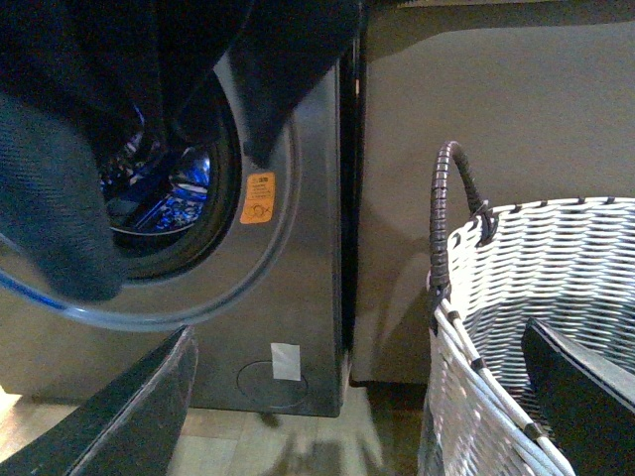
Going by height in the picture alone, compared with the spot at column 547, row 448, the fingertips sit higher.
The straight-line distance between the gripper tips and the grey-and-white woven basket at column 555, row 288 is 44.6 centimeters.
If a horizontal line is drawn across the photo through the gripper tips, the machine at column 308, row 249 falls above it.
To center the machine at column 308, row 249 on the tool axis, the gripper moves 2.1 centimeters left and 17.8 centimeters down.
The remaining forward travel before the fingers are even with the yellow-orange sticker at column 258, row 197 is 34.5 centimeters.
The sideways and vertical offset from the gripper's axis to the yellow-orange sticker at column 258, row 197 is 7.8 centimeters left and 11.4 centimeters down.
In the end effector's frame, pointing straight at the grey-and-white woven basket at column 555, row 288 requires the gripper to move down.
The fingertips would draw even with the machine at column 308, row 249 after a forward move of 33.6 centimeters.
